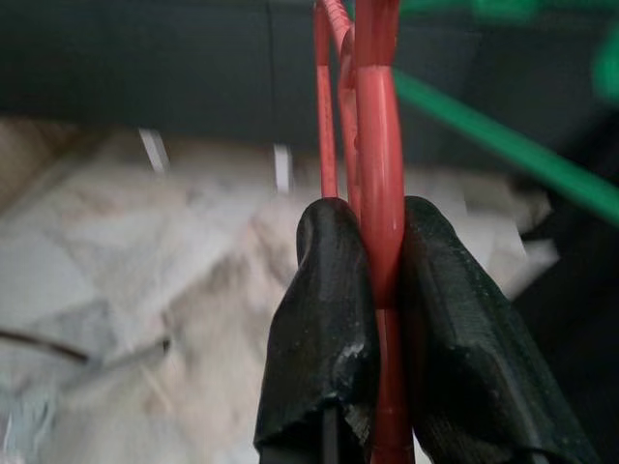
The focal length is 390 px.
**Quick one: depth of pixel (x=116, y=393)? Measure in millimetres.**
From where the picture was taken, pixel (x=116, y=393) is about 795 millimetres away.

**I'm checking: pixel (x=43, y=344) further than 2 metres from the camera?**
no

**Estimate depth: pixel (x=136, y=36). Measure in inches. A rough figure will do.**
Seen from the camera, pixel (x=136, y=36) lies at a depth of 32 inches.

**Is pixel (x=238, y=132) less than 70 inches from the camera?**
yes

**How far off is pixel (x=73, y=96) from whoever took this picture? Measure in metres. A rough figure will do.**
From where the picture was taken, pixel (x=73, y=96) is about 0.94 metres away.

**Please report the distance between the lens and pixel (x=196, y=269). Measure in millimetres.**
Pixel (x=196, y=269) appears at a camera distance of 997 millimetres.

